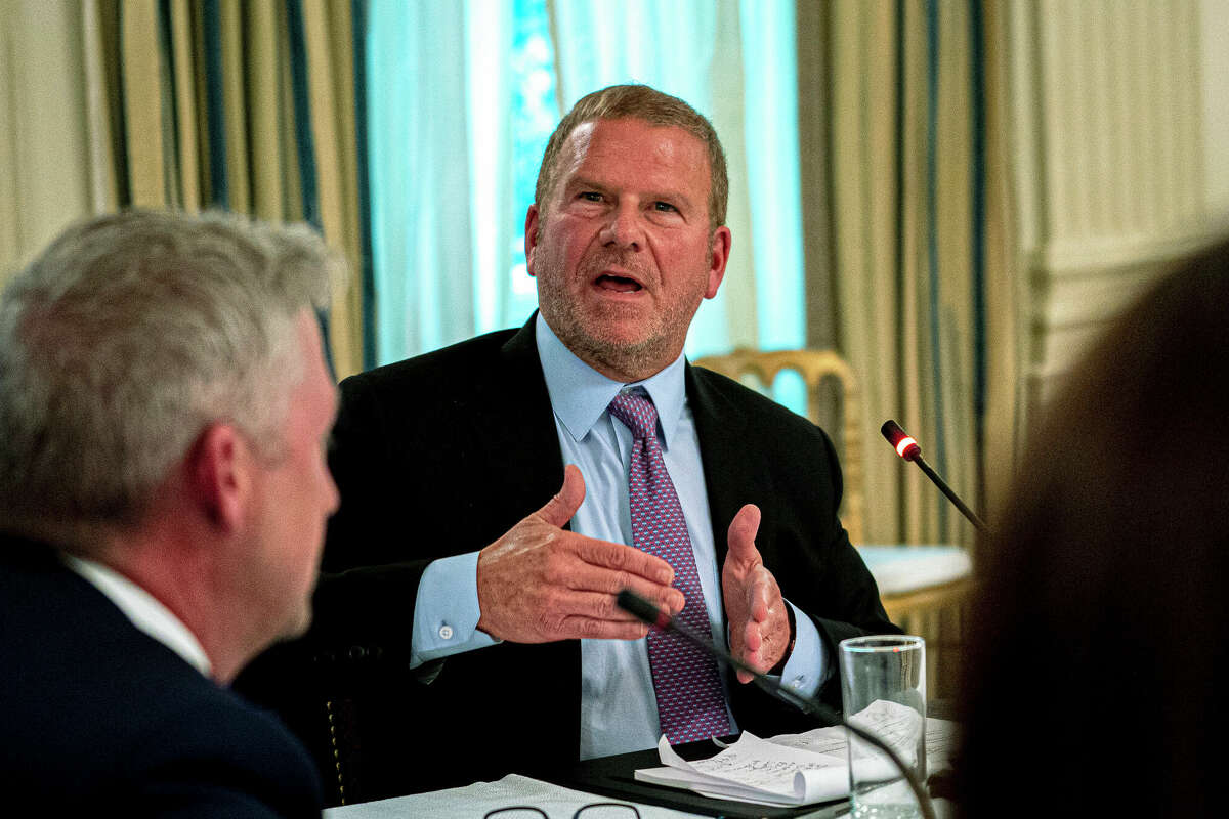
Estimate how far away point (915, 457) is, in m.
2.83
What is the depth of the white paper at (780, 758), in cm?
269.8
